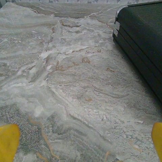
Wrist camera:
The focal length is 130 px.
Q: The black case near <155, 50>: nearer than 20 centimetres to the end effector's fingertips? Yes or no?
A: yes
